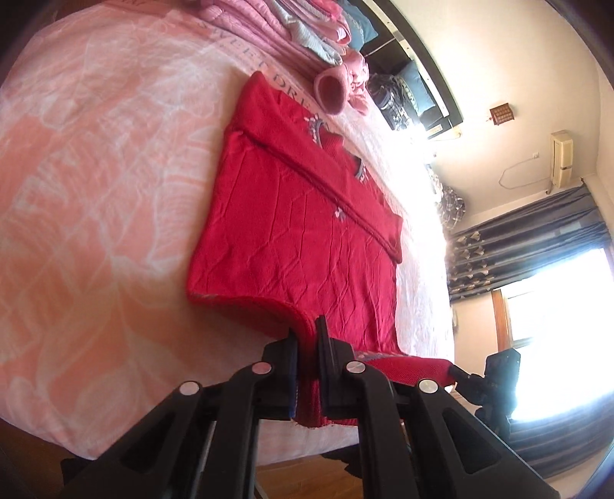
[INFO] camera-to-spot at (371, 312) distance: 14.9 inches.
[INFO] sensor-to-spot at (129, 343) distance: 4.9 inches.
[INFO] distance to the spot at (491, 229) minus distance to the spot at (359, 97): 60.8 inches.
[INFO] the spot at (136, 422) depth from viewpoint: 4.1 inches.
